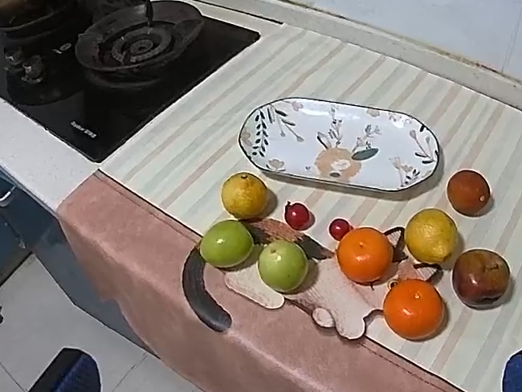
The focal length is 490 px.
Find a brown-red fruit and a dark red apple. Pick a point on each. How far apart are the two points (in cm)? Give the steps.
Brown-red fruit: pixel (469, 193), depth ≈ 59.4 cm
Dark red apple: pixel (481, 277), depth ≈ 50.7 cm
Gap in the image plane ≈ 9.5 cm
Depth gap = 59.4 - 50.7 = 8.7 cm
Straight-line distance = sqrt(gap in the image plane^2 + depth gap^2) = sqrt(9.5^2 + 8.7^2) = 12.9 cm
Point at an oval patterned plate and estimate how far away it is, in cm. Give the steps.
Position in the image: (340, 146)
Opposite edges: (239, 130), (443, 162)
Size in pixels = sqrt((443 - 239)^2 + (162 - 130)^2) = 206 px
Actual size ≈ 29.2 cm
Depth = focal length * actual size / size in pixels = 490 * 29.2 / 206 = 69.5 cm
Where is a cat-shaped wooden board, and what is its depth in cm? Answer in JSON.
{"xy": [312, 297], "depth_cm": 56.1}
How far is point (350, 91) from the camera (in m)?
0.795
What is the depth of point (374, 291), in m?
0.562
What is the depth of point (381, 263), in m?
0.545
